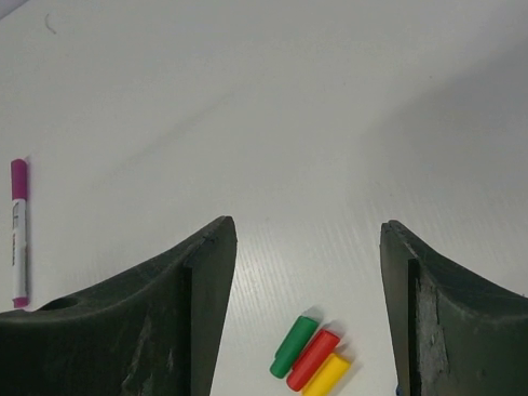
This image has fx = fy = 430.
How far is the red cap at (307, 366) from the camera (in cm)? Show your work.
Actual span ~ 4.2 cm
Endpoints: (291, 389), (332, 332)
Span in the image = sqrt((332 - 291)**2 + (389 - 332)**2) = 70 px
Depth = focal length * actual span / span in the image = 430 * 4.2 / 70 = 25.8 cm
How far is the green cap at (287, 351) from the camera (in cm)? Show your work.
Actual span ~ 4.2 cm
Endpoints: (273, 374), (311, 317)
Span in the image = sqrt((311 - 273)**2 + (374 - 317)**2) = 69 px
Depth = focal length * actual span / span in the image = 430 * 4.2 / 69 = 26.2 cm
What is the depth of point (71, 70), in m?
0.424
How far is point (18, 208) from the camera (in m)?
0.389
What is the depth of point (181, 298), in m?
0.096
